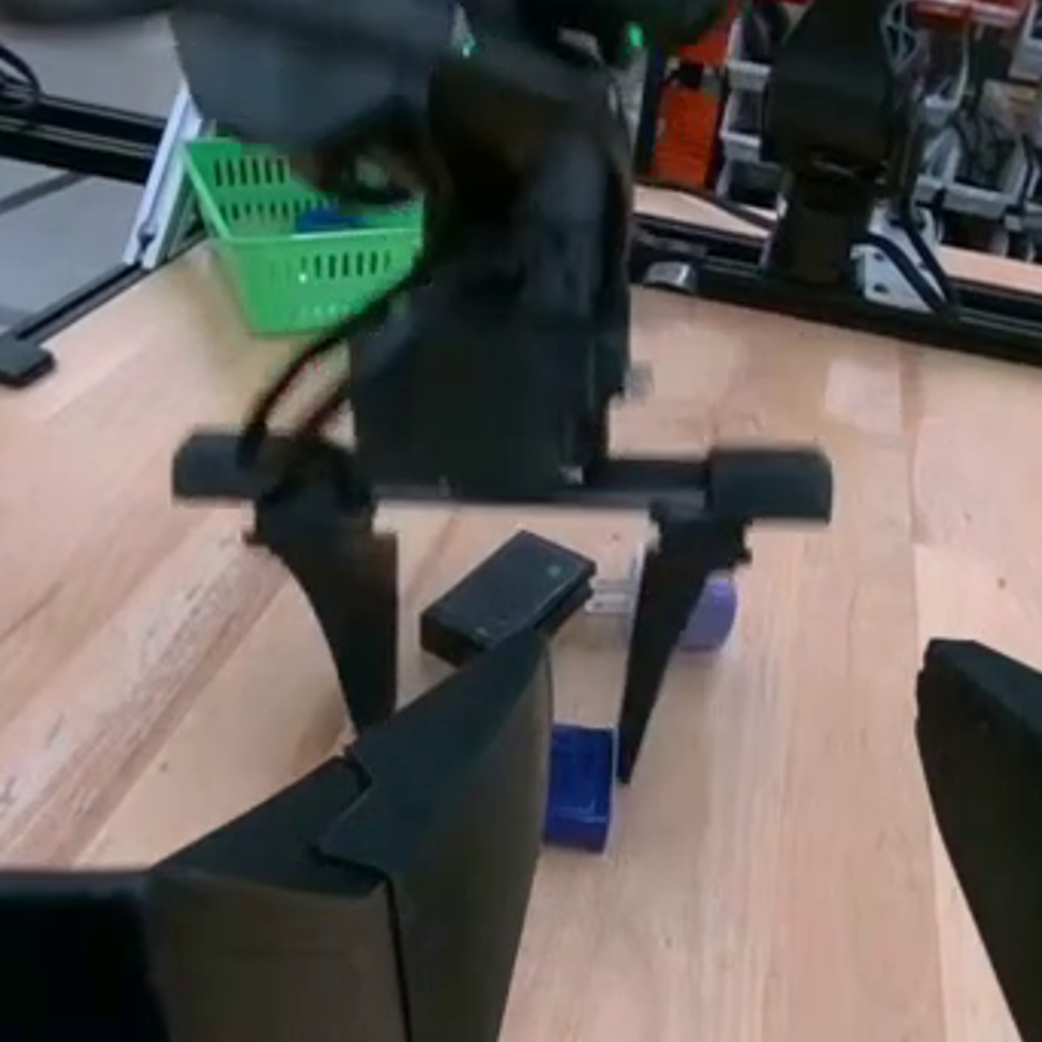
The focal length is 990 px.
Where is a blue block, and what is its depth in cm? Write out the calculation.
Location: (580, 744)
Edges: (576, 847), (585, 728)
Apparent size = sqrt((585 - 576)**2 + (847 - 728)**2) = 119 px
Real size ~ 3.4 cm
Distance from the camera = focal length * real size / apparent size = 990 * 3.4 / 119 = 28.3 cm
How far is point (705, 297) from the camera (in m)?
0.607
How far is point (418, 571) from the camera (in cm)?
37.3
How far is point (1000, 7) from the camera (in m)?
1.914
